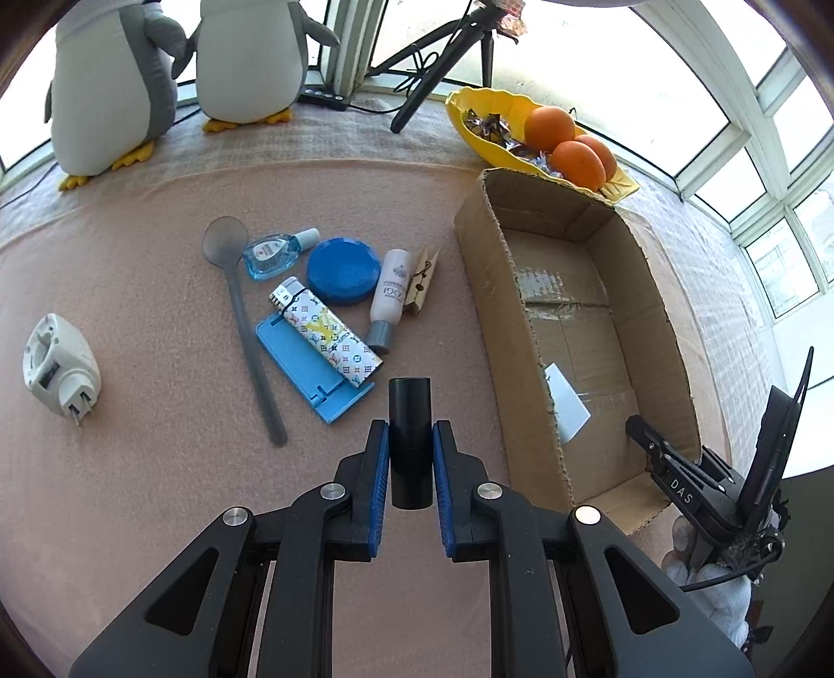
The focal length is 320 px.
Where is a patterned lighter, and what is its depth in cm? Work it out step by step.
Position in the image: (328, 335)
Edge pixels: (311, 344), (337, 317)
Apparent span = √((337 - 311)² + (344 - 317)²) = 37 px
Physical span ≈ 2.2 cm
Distance = focal length · physical span / apparent span = 320 · 2.2 / 37 = 19.0 cm
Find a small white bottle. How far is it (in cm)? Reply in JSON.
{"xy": [389, 298], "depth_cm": 19.5}
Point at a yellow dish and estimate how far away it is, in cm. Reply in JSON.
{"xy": [514, 107], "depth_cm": 34.1}
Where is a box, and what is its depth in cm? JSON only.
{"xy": [568, 274], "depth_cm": 26.8}
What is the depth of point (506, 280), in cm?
17.3
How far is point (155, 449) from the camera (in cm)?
14.0
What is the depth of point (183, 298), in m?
0.177
